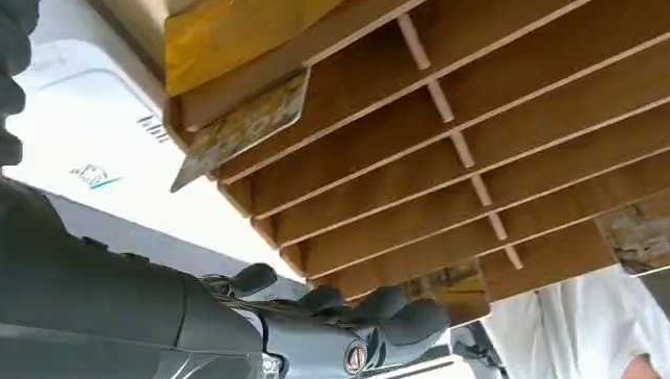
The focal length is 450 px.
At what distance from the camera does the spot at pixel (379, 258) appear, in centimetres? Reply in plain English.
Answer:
From the lens, the spot at pixel (379, 258) is about 24.1 cm away.
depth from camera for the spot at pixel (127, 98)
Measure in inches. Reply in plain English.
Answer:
In this image, the depth of the spot at pixel (127, 98) is roughly 8.0 in.
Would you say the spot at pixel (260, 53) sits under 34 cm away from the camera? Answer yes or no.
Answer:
yes
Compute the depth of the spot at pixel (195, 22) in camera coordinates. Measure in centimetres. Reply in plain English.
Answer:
Relative to the camera, the spot at pixel (195, 22) sits at a depth of 18.9 cm.
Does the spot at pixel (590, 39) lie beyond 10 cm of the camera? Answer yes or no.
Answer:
yes
